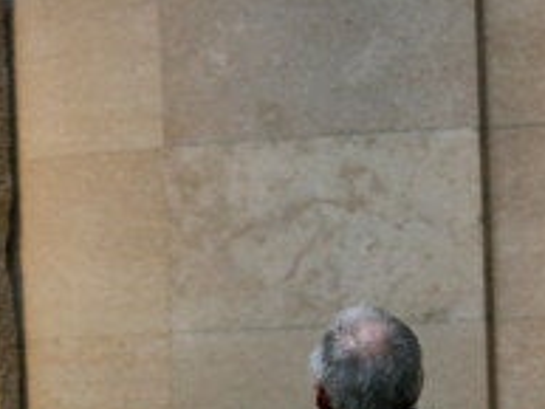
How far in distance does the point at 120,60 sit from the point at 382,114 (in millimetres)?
966

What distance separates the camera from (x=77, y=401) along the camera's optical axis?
9675mm

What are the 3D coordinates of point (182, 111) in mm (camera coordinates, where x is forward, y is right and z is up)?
(9560, -300, 310)

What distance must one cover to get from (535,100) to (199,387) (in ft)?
4.79

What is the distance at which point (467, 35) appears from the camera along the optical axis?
9240 mm

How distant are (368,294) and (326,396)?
13.0 ft

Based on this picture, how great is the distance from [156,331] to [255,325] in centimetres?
36

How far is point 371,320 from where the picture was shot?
5321 mm

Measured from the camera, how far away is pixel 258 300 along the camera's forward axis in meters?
9.41

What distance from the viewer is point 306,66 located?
9406mm

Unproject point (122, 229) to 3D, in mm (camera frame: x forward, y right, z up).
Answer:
(9644, -501, -85)

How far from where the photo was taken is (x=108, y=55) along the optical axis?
9694 mm

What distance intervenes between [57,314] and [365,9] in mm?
1479

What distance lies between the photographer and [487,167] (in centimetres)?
925

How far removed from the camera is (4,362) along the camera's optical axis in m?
9.57

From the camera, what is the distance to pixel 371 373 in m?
5.26

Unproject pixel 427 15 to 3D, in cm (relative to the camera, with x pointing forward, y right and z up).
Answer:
(929, 50, 61)
